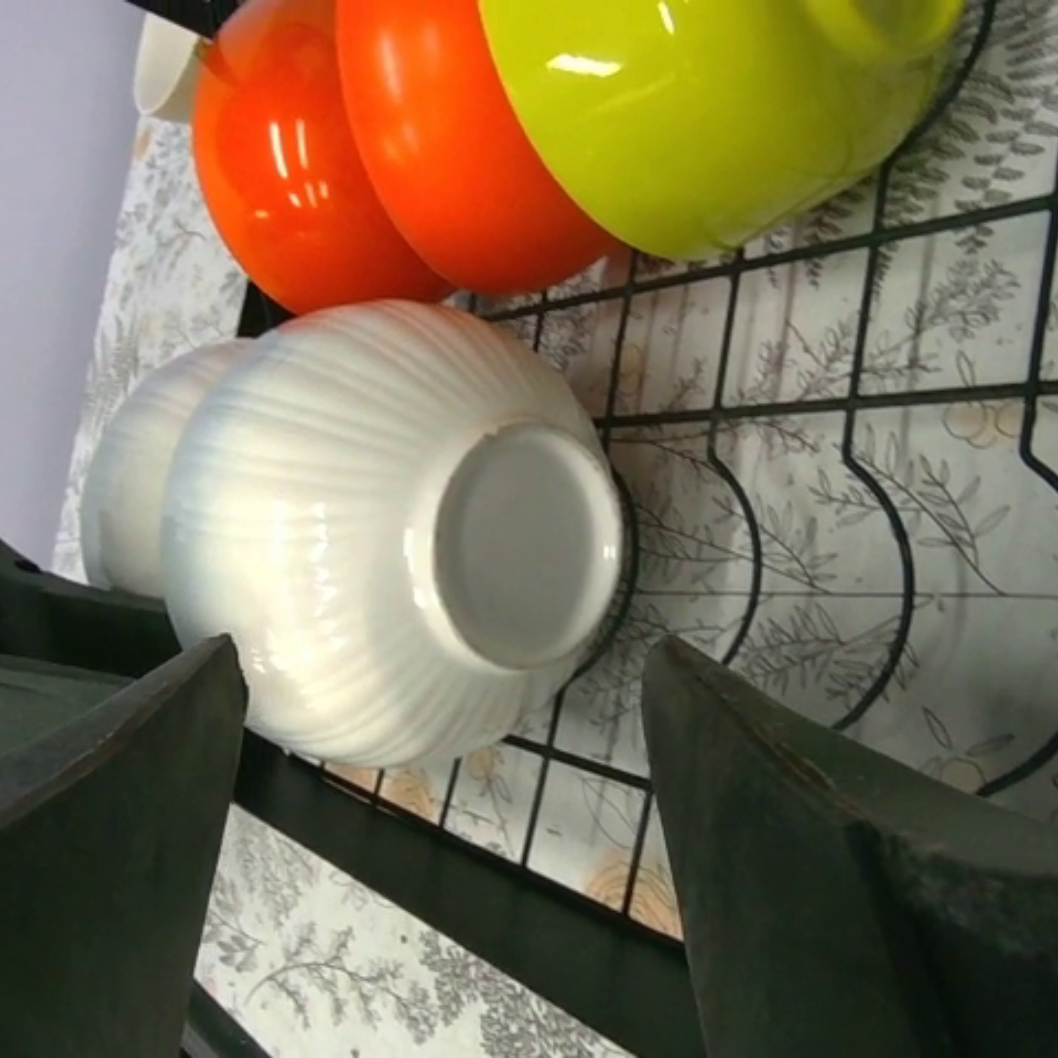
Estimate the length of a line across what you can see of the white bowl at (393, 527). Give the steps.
Actual size: about 10.2 cm
Edge pixels: (226, 380), (553, 691)
Size in pixels = sqrt((553 - 226)^2 + (691 - 380)^2) = 451 px
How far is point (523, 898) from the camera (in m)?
0.230
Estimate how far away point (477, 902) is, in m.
0.226
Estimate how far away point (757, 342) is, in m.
0.253
